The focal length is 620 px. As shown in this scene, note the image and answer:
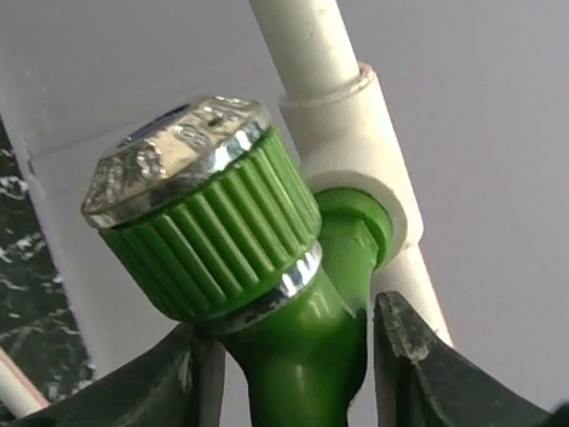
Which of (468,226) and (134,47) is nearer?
(468,226)

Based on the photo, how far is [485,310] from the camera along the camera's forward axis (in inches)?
24.35

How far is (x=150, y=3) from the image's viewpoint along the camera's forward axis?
0.65 metres

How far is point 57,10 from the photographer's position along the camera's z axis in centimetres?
67.0

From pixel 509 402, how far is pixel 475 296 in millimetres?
568

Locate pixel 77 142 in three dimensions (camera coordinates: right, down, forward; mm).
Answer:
(-219, -76, 681)

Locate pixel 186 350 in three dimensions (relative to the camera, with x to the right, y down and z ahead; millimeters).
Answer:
(-16, 23, 104)

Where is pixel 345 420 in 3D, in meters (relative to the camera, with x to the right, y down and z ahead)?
(0.012, 0.040, 0.117)

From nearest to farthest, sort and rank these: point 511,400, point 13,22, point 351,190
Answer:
point 511,400, point 351,190, point 13,22

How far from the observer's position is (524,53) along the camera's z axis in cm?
58.2

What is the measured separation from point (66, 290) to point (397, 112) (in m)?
0.40

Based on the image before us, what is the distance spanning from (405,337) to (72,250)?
63.4 centimetres

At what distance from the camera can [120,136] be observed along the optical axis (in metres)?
0.67

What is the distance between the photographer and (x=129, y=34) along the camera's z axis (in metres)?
0.66

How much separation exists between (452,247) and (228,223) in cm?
54.8

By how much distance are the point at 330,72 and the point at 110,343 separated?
0.58 metres

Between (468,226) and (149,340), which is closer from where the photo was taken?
(468,226)

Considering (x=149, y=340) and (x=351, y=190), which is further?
(x=149, y=340)

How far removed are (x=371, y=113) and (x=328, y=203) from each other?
0.04m

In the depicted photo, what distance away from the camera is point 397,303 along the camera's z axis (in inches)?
5.19

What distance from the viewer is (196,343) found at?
0.361 ft

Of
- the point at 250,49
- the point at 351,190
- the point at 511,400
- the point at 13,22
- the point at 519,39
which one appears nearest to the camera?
the point at 511,400

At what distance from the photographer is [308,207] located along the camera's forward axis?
114mm
